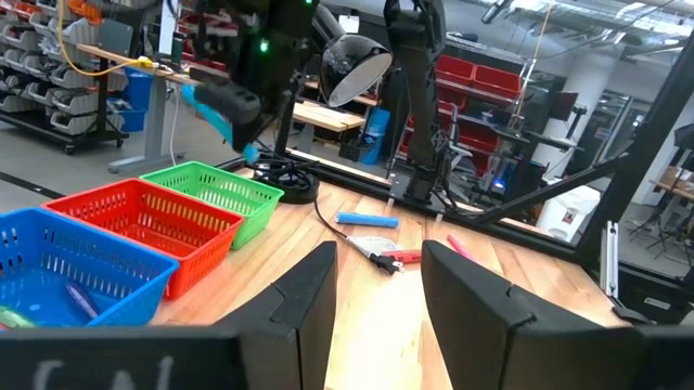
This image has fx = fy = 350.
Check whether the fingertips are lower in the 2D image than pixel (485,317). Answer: No
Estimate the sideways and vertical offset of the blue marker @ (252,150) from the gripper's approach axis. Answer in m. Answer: Left 0.135 metres and down 0.038 metres
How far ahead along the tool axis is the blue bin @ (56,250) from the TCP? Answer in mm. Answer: Approximately 184 millimetres
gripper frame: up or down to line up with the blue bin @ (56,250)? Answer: Down
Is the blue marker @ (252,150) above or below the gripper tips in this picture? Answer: Above
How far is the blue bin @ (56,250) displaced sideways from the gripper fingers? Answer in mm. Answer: Left 278 millimetres
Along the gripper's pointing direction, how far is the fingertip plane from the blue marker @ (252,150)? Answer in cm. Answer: Approximately 33.9 centimetres
